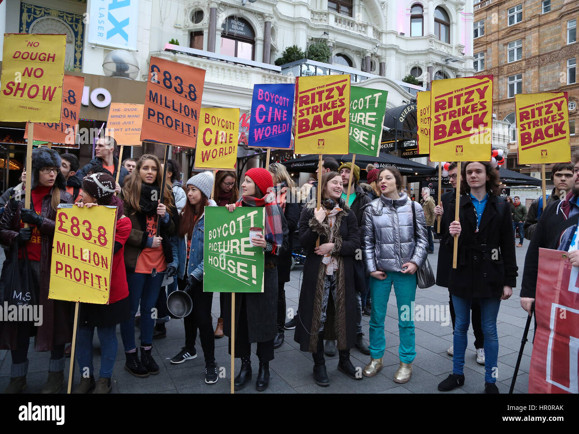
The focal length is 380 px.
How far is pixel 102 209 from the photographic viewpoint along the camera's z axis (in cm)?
303

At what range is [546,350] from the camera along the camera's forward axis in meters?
2.62

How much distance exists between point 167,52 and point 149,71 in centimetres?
1036

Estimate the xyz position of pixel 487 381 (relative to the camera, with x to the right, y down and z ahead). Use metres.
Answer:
(1.75, 1.45, 3.35)

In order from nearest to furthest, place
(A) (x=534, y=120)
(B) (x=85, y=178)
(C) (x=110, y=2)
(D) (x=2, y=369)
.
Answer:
1. (B) (x=85, y=178)
2. (D) (x=2, y=369)
3. (A) (x=534, y=120)
4. (C) (x=110, y=2)

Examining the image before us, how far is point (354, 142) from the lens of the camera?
4.90m

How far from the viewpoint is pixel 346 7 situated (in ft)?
69.0

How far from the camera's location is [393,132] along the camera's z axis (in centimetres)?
1546

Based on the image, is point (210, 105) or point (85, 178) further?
point (210, 105)

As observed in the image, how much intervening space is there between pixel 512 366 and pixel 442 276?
1.16 metres

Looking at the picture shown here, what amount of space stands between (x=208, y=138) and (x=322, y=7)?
57.2 ft

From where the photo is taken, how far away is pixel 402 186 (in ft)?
12.9

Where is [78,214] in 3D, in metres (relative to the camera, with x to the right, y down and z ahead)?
(-1.69, -0.02, 3.06)

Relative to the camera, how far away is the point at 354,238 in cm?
379

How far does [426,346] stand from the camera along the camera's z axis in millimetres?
4446

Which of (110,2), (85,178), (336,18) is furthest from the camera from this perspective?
(336,18)

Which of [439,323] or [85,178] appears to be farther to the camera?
[439,323]

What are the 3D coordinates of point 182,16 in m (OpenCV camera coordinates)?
(-4.31, -8.08, 15.34)

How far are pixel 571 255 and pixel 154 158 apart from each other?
3.65m

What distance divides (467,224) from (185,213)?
284 cm

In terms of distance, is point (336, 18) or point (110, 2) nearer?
point (110, 2)

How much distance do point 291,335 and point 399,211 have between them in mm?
2206

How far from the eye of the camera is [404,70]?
21.9 meters
